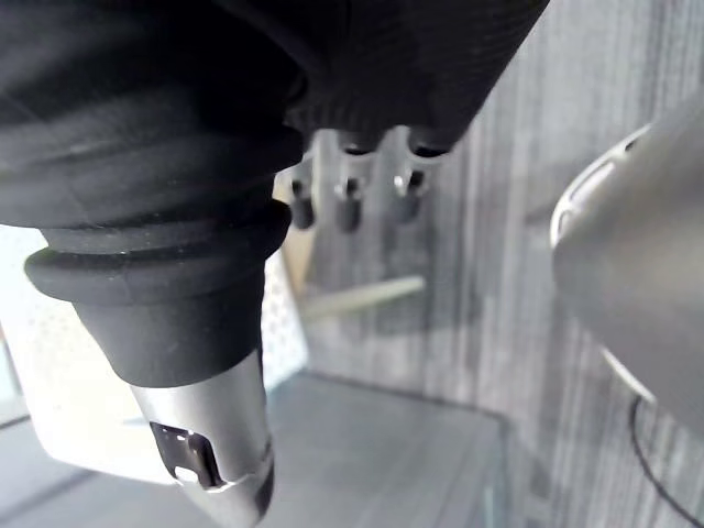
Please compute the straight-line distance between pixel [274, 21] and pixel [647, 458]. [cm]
It's about 76.9 cm.
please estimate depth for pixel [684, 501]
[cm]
50.2 cm.
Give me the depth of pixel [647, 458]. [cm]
I'd say 52.6 cm.
